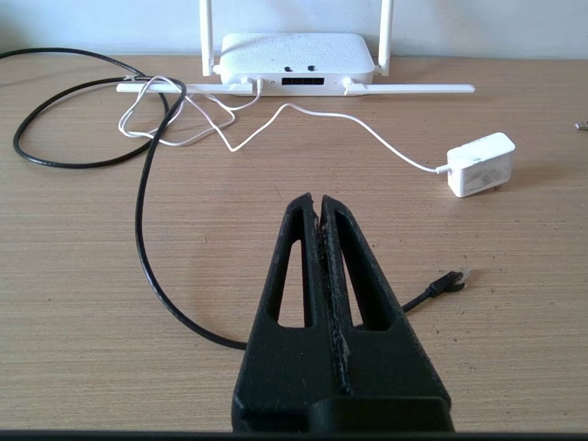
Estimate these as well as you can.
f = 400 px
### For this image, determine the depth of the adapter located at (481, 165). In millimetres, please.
376

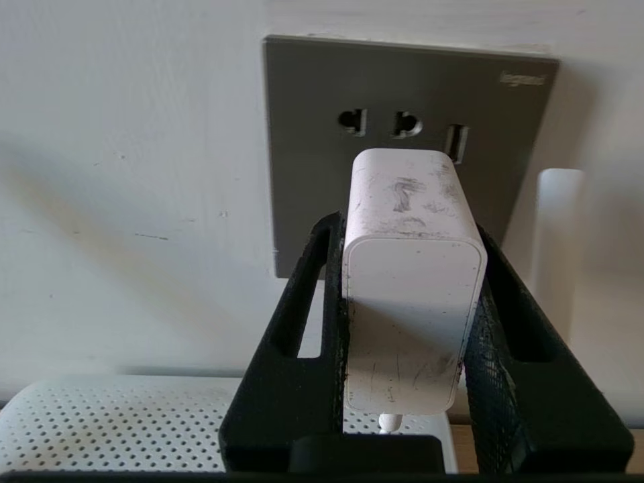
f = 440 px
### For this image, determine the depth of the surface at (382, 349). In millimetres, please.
106

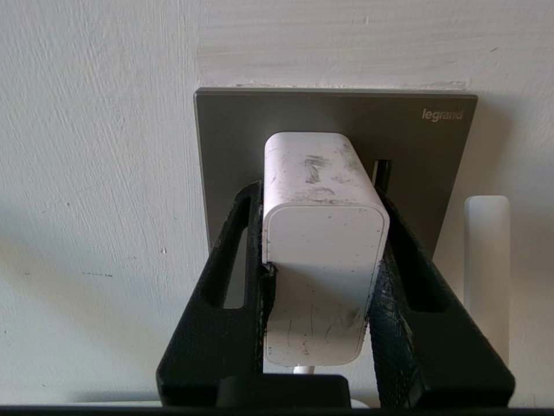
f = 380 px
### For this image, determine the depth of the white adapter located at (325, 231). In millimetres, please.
93

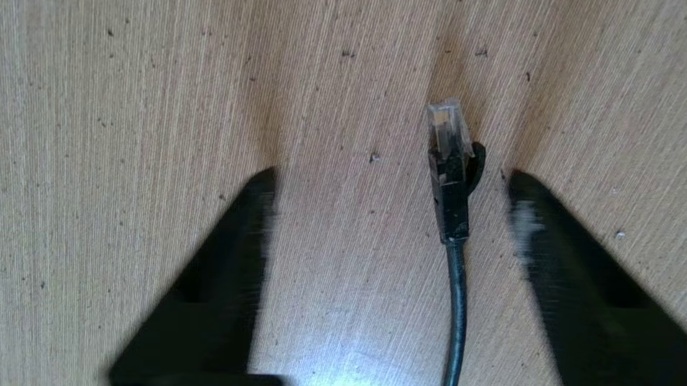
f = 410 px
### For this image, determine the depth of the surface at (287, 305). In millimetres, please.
131

